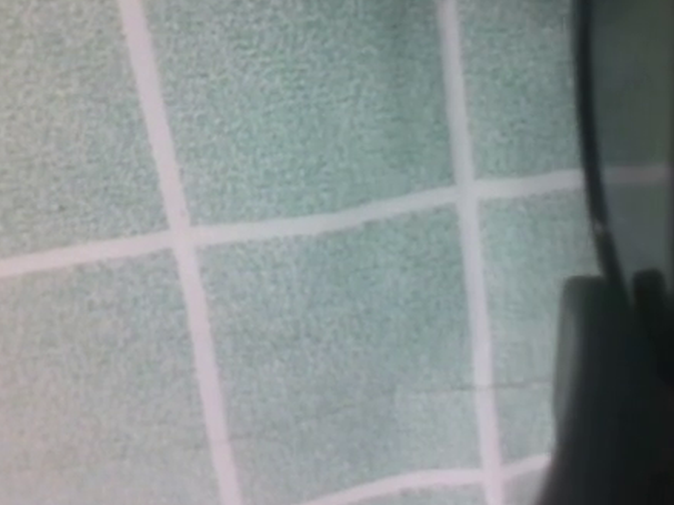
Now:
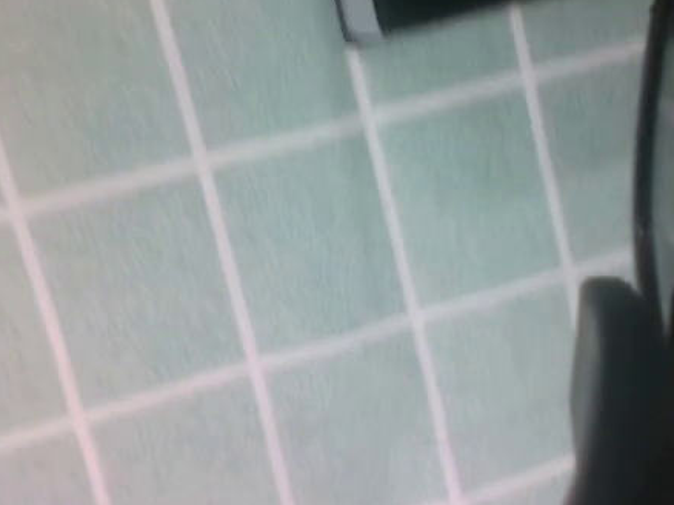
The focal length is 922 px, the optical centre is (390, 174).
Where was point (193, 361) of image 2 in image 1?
[73, 222]
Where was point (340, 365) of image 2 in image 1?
[328, 254]
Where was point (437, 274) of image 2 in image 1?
[511, 122]
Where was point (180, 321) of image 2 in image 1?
[51, 153]
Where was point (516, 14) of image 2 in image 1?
out of view
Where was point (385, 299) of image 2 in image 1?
[415, 155]
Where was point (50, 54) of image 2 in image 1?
out of view
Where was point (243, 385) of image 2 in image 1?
[161, 270]
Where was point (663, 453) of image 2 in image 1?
on the gripper
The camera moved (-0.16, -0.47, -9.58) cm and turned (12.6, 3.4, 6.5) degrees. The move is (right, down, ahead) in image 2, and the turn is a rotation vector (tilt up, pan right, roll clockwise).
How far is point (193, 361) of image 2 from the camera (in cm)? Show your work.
In image 1: (73, 222)
Lens distortion: small
With the camera's turn undone = (73, 222) rotated by (-12.6, -3.4, -6.5) degrees = (16, 476)
Shift in x = 16 − 193 = -177 px
Pixels from centre = 16 − 390 = -374 px
Depth = (focal length × move right − pixels from centre × move ahead) ÷ shift = (922 × (-0.16) − (-374) × (-9.58)) ÷ (-177) = (-147.52 − 3582.92) ÷ (-177) = -3730.44 ÷ (-177) = 21.1 cm
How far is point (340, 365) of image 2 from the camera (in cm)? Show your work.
In image 1: (328, 254)
Lens distortion: small
With the camera's turn undone = (328, 254) rotated by (-12.6, -3.4, -6.5) degrees = (290, 477)
Shift in y = 477 − 365 = 112 px
Pixels from centre = 477 − 174 = 303 px
Depth = (focal length × move down − pixels from centre × move ahead) ÷ shift = (922 × (-0.47) − 303 × (-9.58)) ÷ 112 = (-433.34 − (-2902.74)) ÷ 112 = 2469.4 ÷ 112 = 22.0 cm
